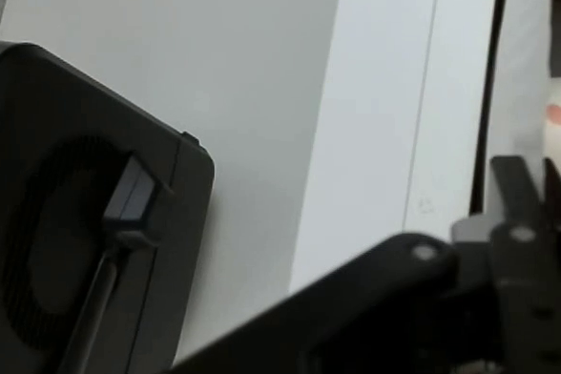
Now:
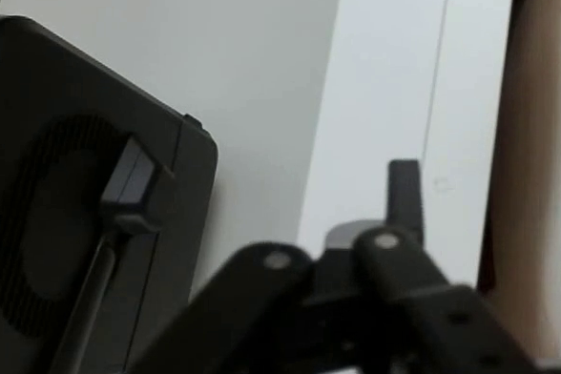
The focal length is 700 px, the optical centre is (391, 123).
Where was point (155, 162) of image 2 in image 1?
[154, 179]
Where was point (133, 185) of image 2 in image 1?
[134, 202]
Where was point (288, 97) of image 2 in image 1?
[283, 114]
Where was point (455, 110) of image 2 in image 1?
[440, 136]
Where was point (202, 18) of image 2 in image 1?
[199, 37]
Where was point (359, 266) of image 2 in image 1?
on the gripper
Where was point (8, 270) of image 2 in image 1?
[16, 285]
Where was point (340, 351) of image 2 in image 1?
on the gripper
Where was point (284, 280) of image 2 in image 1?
on the gripper
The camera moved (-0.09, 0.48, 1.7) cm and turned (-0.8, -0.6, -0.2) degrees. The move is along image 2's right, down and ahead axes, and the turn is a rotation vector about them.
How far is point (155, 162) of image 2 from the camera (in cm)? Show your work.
Match in image 1: (154, 179)
Lens distortion: small
Without the rotation = (154, 179) rotated by (0.8, 0.6, 0.2) degrees = (162, 168)
Parallax in x = 162 - 155 = 7 px, too small to triangulate
Depth ≈ 40.1 cm
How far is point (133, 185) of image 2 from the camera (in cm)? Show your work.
Match in image 1: (134, 202)
Lens distortion: small
Without the rotation = (134, 202) rotated by (0.8, 0.6, 0.2) degrees = (142, 191)
Parallax in x = 142 - 133 = 9 px, too small to triangulate
Depth ≈ 38.9 cm
